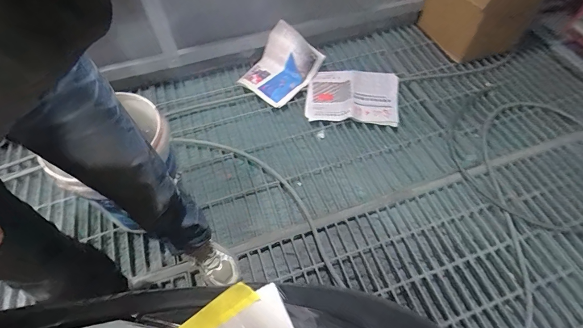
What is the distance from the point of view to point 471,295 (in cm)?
94.4

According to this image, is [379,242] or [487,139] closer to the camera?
[379,242]

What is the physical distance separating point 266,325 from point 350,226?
936 mm

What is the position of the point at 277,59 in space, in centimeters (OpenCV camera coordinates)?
(-6.6, -48.8, 148.1)

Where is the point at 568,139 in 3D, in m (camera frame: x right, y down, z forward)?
(1.085, -0.097, 1.238)

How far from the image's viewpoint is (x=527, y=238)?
1.012 m

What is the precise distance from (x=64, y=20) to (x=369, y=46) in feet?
5.083

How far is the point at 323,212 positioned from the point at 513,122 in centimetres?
89.2

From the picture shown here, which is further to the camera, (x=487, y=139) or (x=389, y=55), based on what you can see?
(x=389, y=55)

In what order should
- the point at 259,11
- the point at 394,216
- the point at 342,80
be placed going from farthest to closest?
the point at 259,11
the point at 342,80
the point at 394,216

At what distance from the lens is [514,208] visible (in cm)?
105.5

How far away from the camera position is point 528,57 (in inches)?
55.20

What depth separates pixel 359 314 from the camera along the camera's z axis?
368mm

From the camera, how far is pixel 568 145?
3.936 ft

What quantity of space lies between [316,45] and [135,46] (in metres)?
0.838

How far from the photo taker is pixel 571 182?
1.132m

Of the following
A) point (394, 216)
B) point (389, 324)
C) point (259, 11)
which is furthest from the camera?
point (259, 11)

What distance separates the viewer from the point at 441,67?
151.3 centimetres

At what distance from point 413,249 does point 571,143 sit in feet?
2.556

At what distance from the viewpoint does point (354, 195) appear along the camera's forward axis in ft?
3.771

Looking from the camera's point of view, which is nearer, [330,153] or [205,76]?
[330,153]

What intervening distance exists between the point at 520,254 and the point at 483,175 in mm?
282

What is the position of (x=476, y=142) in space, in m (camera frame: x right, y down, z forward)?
(0.721, -0.083, 1.236)
